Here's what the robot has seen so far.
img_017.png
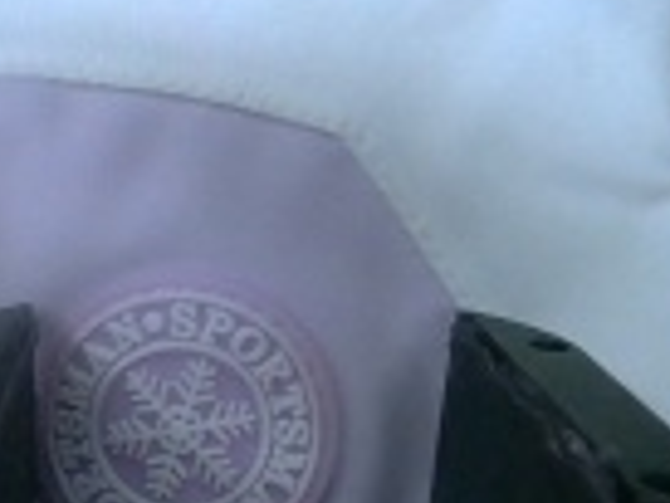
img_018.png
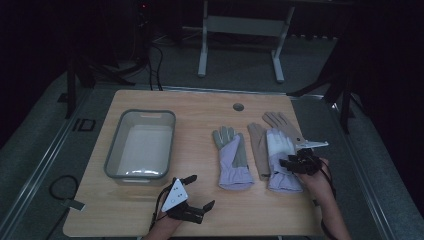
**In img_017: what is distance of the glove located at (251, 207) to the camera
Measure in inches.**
3.9

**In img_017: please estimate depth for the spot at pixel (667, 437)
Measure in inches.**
3.0

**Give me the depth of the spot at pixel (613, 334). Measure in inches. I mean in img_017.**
4.4

